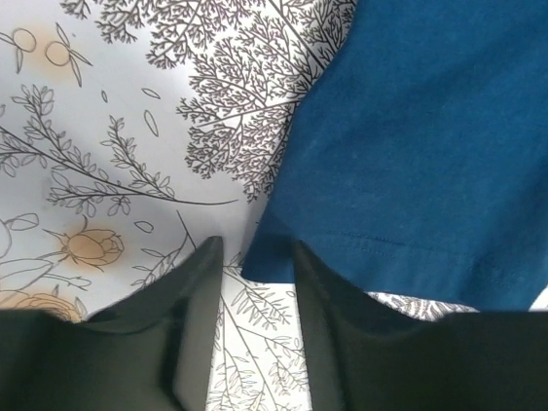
Pixel x=474, y=256 farther than pixel x=87, y=136 by? Answer in a sentence.
The depth gap between pixel x=87, y=136 and the farther pixel x=474, y=256 is 6.7 cm.
Check whether the distance from the camera to pixel x=52, y=107 exceeds 30 cm.
No.
how far apart pixel x=42, y=83 and pixel x=474, y=256
Tell me briefly.
Going straight from pixel x=42, y=83 to pixel x=474, y=256 covers 19.4 cm.
So how much further back is pixel x=392, y=268 than pixel x=42, y=83, then? Answer in a sentence.
The depth of pixel x=392, y=268 minus the depth of pixel x=42, y=83 comes out to 6.8 cm.
Along the viewing direction, how far away is pixel x=447, y=292? Answer in a sentence.
The distance between the camera and pixel x=447, y=292 comes out to 19.5 cm.
what is distance of pixel x=295, y=220 to the camera
Answer in a sentence.
In this image, the depth of pixel x=295, y=220 is roughly 15.3 cm.
